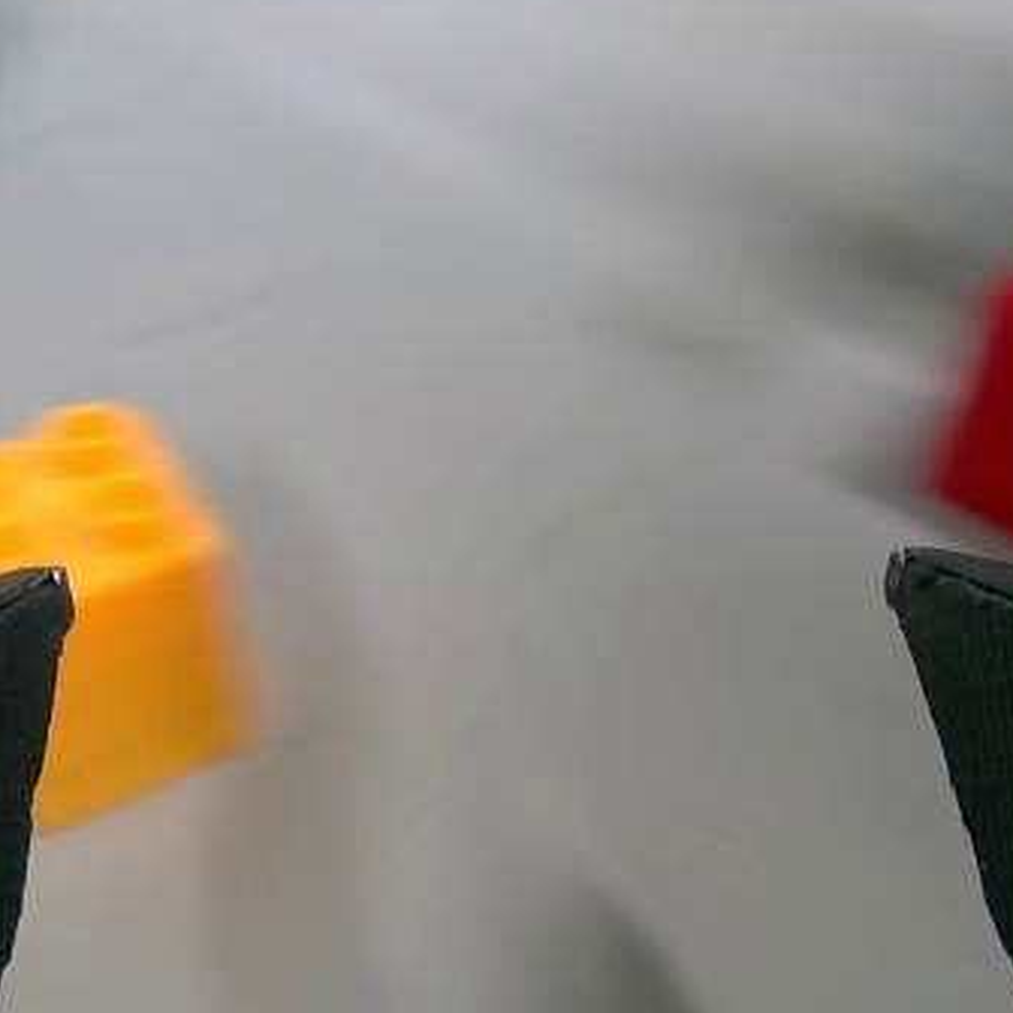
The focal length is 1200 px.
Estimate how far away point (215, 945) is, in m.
0.139
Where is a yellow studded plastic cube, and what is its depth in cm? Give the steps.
Location: (88, 492)
Opposite edges: (13, 440), (180, 775)
Apparent span = √((180 - 13)² + (775 - 440)²) = 374 px
Real span ≈ 4.8 cm
Depth = focal length · real span / apparent span = 1200 · 4.8 / 374 = 15.4 cm
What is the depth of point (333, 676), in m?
0.170
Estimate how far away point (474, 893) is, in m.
0.142
